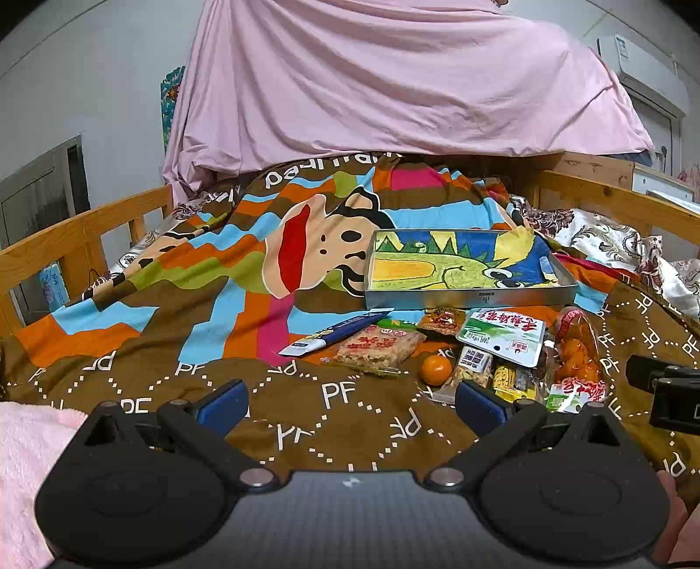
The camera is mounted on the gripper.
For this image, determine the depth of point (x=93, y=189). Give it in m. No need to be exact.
Approx. 1.05 metres
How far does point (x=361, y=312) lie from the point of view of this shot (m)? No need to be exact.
Approx. 0.48 metres
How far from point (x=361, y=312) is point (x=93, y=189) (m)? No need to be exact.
Approx. 1.42 metres
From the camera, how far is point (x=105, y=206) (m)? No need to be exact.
Approx. 0.49 metres
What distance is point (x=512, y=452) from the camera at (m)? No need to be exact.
Approx. 0.07 metres
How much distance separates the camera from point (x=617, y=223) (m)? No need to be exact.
Approx. 0.53 metres
